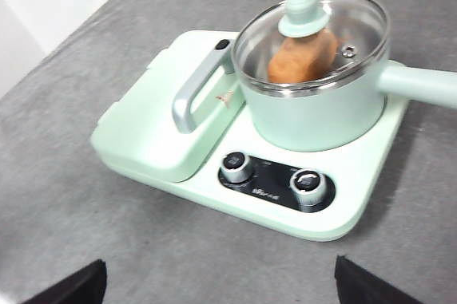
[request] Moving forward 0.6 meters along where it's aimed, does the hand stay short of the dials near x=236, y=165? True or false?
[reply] false
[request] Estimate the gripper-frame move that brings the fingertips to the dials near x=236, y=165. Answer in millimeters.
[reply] right 17 millimeters, then down 51 millimeters, then forward 270 millimeters
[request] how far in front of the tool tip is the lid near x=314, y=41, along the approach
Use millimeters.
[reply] about 287 millimeters
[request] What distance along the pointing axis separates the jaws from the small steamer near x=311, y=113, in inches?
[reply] about 9.8 inches
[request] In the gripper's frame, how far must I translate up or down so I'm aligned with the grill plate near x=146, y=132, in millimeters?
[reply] down 31 millimeters
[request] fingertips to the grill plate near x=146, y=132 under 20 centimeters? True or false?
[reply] false
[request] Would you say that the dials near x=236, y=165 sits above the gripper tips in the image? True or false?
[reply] true
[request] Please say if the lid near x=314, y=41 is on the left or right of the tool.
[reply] right
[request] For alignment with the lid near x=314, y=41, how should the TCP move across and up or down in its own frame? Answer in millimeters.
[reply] right 94 millimeters, then up 74 millimeters
